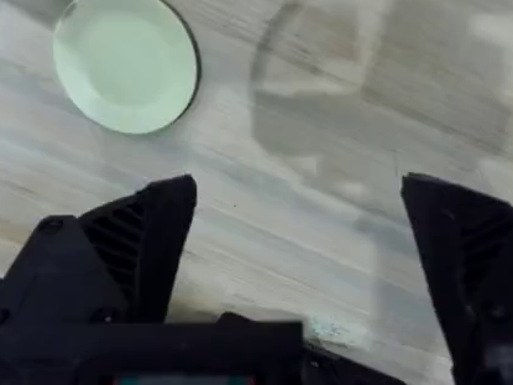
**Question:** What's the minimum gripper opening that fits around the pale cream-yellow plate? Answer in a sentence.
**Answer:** The pale cream-yellow plate has a width of 11.8 cm.

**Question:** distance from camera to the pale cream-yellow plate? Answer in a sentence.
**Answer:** The pale cream-yellow plate has a depth from the camera of 35.9 cm.

